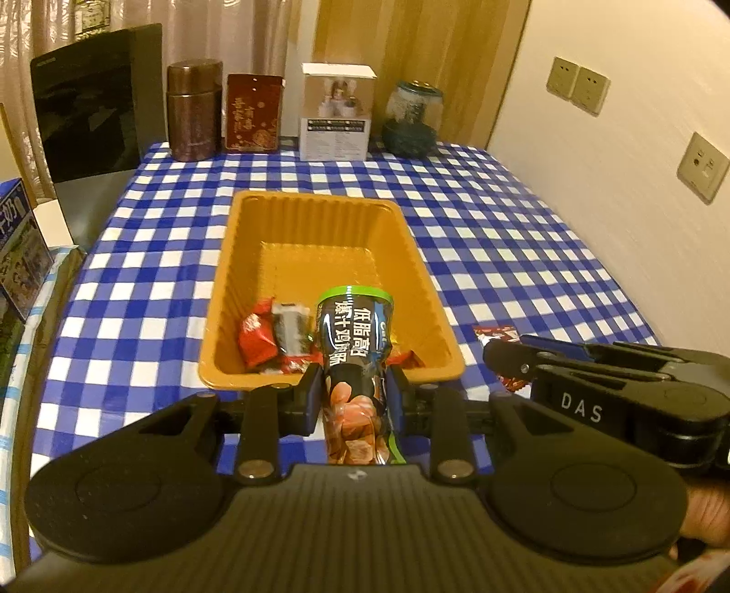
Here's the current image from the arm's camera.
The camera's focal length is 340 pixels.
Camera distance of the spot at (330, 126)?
approximately 0.597 m
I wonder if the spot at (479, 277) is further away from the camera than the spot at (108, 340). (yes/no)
yes
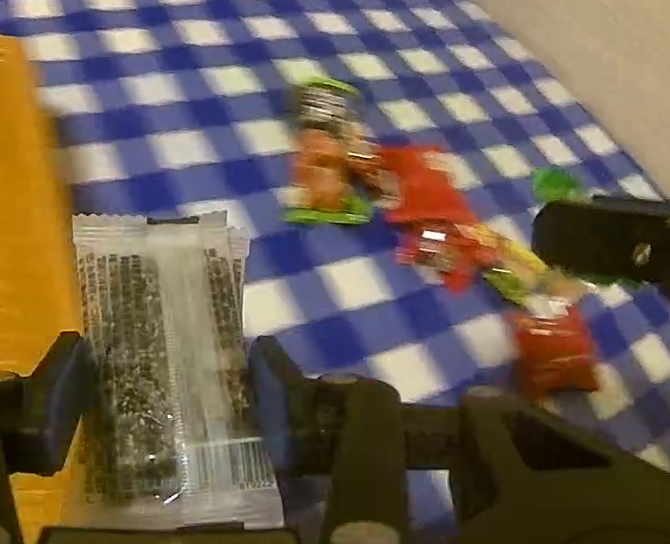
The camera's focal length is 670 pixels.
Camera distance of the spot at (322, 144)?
approximately 0.374 m
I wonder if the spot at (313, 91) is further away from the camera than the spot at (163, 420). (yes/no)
yes
